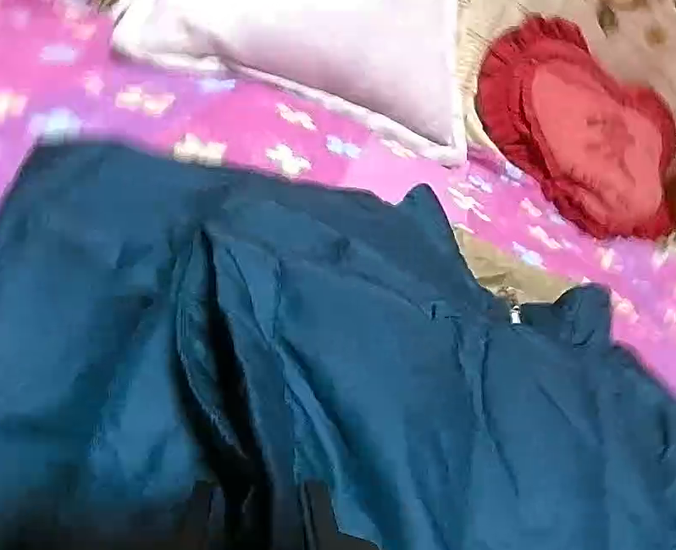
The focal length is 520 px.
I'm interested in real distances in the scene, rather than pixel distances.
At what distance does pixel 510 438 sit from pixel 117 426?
0.138 m

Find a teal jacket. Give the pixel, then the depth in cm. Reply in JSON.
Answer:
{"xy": [263, 387], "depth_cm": 14.9}

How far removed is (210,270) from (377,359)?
0.066 meters

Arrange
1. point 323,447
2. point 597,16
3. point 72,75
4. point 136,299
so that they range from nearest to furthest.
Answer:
point 323,447, point 136,299, point 72,75, point 597,16

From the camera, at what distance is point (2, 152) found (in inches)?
10.75

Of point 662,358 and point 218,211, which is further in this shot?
point 662,358

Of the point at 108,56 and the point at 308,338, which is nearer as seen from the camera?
the point at 308,338

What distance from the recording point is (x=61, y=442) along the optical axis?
0.127 metres

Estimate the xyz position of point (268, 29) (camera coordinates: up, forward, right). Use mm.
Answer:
(257, 495, -63)

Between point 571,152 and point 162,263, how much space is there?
753 millimetres

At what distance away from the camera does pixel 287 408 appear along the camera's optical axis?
15.0 cm

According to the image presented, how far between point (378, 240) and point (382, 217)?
0.109 feet

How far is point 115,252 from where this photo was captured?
173 mm

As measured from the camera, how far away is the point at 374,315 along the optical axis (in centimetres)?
19.0

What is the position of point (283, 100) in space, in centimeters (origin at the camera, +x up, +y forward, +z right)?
(17.5, 49.8, -4.9)

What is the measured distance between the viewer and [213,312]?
0.169m

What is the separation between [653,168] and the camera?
821 millimetres

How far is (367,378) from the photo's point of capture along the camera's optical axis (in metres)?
0.166
